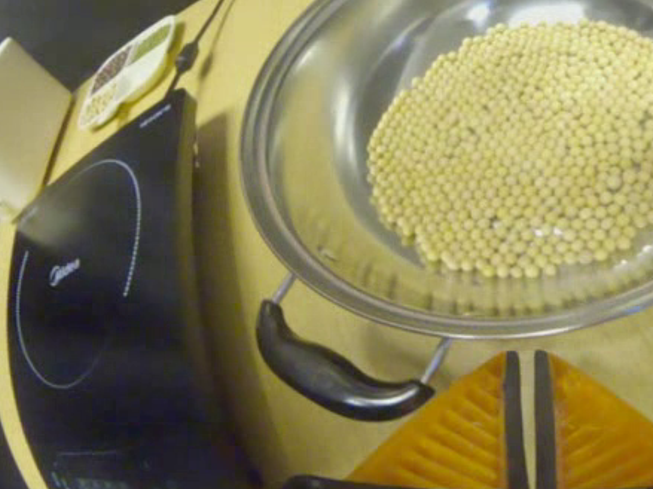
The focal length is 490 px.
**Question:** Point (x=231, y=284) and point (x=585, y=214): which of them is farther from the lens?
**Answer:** point (x=231, y=284)

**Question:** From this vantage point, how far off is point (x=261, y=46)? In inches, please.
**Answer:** 16.8 inches

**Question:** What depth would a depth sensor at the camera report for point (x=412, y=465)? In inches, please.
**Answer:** 3.8 inches

